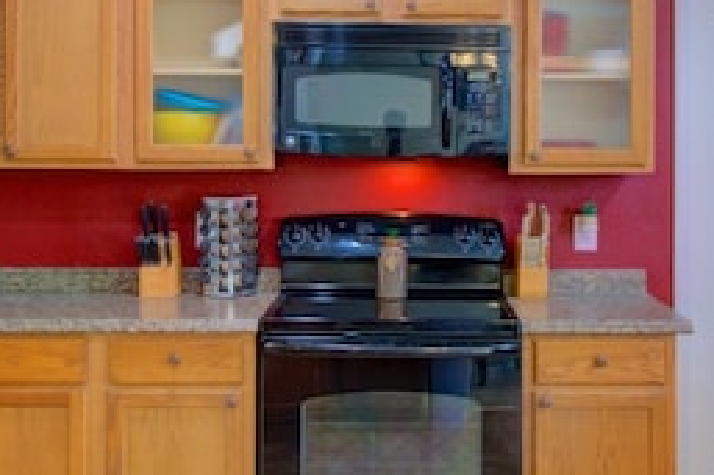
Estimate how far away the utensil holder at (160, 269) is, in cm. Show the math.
Edge pixels: (159, 234), (158, 300)
Physical span ≈ 22.1 cm
Span in the image = √((159 − 158)² + (300 − 234)²) = 66 px
Focal length ≈ 940 px
Distance = focal length × physical span / span in the image = 940 × 22.1 / 66 = 314.8 cm
